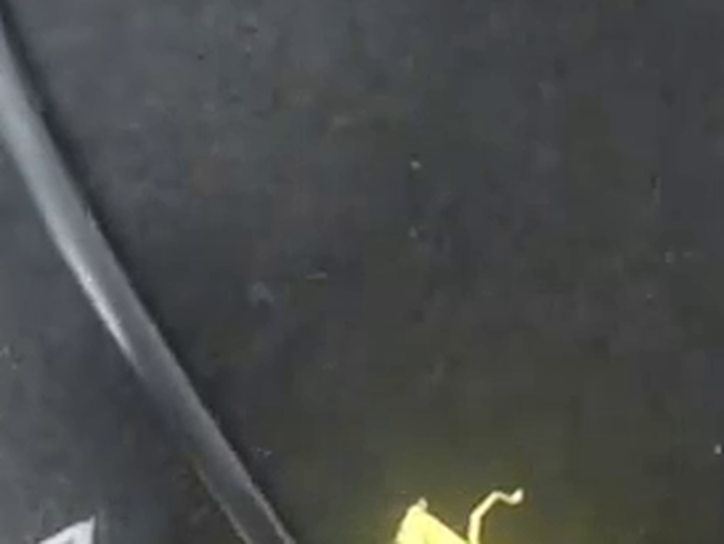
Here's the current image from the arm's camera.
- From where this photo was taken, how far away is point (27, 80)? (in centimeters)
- From where the picture was taken, point (27, 80) is about 12.8cm away.
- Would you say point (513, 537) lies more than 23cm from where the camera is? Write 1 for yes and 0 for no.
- 0
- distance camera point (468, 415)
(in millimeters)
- The depth of point (468, 415) is 142mm.
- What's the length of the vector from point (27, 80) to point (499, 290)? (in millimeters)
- Measured in 3D, the distance from point (27, 80) to point (499, 290) is 58mm.
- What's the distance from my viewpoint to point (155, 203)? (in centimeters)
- The camera is separated from point (155, 203) by 13.2cm.
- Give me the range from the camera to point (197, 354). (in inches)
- The range from the camera to point (197, 354) is 5.3in.
